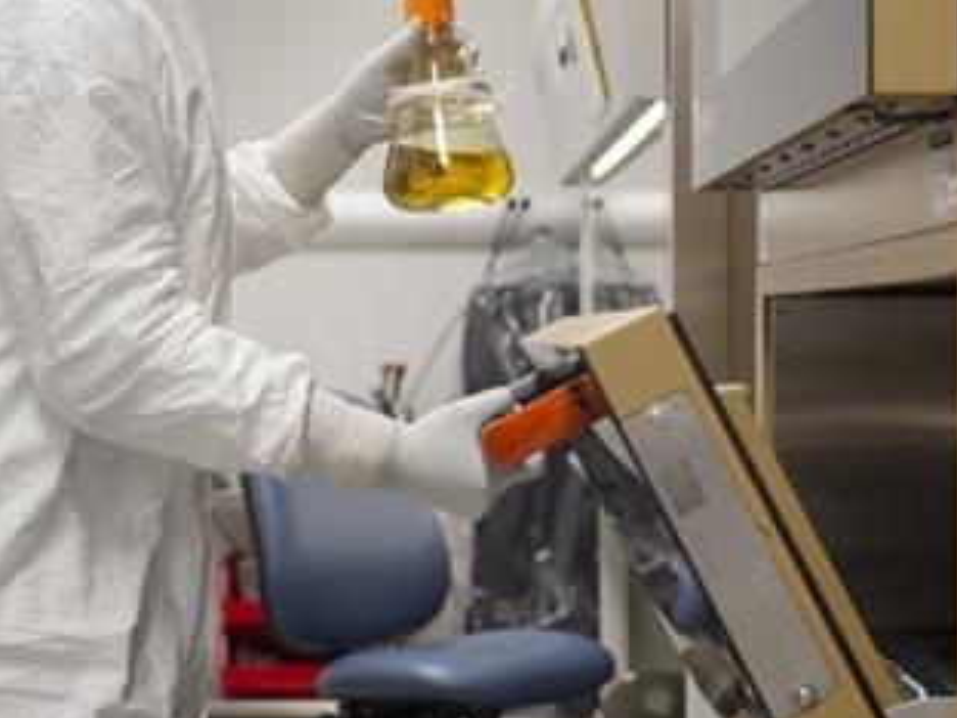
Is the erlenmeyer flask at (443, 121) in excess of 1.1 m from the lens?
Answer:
Yes
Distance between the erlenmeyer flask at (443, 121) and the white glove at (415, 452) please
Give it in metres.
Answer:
0.46 m
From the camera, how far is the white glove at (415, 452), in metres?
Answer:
2.04 m
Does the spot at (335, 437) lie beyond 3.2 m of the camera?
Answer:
No
